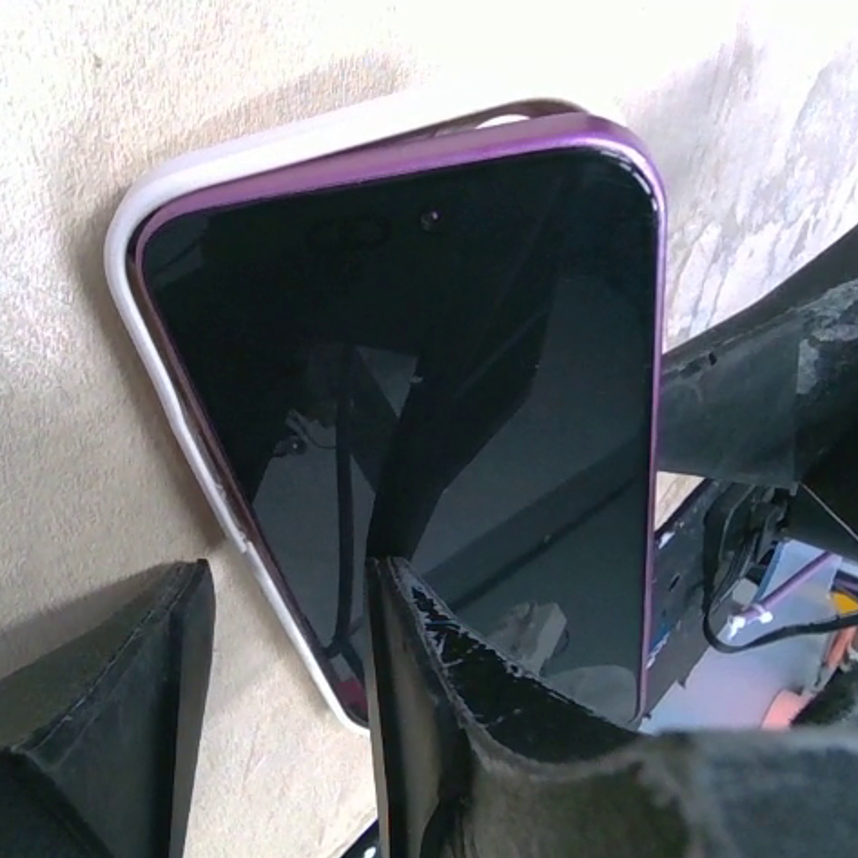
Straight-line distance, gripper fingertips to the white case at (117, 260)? About 6.6 cm.
